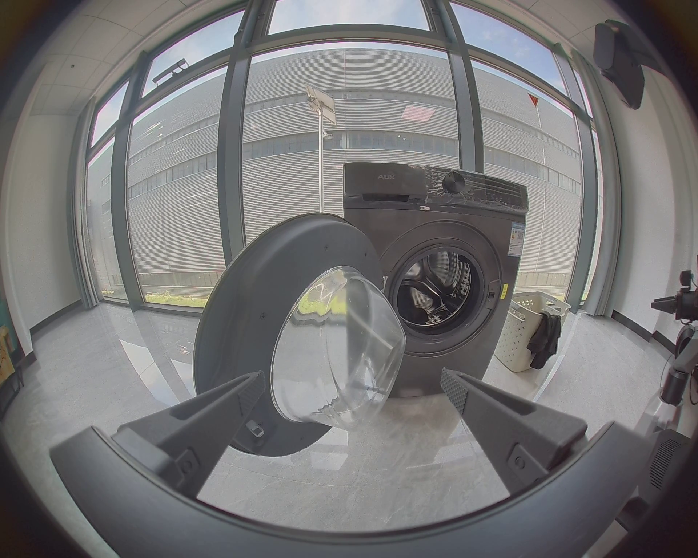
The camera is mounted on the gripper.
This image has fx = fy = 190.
(1) I need the actual distance from the spot at pixel (x=467, y=204) to the spot at pixel (x=282, y=158), not the on-screen one.
A: 1.067 m B: 1.754 m
Solution: A
(2) Give the 3D distance separating the spot at pixel (x=321, y=251) and the spot at pixel (x=301, y=275).
A: 0.023 m B: 0.104 m C: 0.049 m D: 0.011 m
Solution: C
(3) Depth to the spot at pixel (x=515, y=300), please.
A: 0.485 m B: 0.839 m
Solution: B
(4) Based on this photo, what's the distance between the spot at pixel (x=281, y=237) and the spot at pixel (x=267, y=430)?
A: 0.159 m B: 0.262 m
Solution: B
(5) The spot at pixel (x=321, y=251) — depth?
A: 0.263 m B: 0.132 m C: 0.525 m
Solution: A
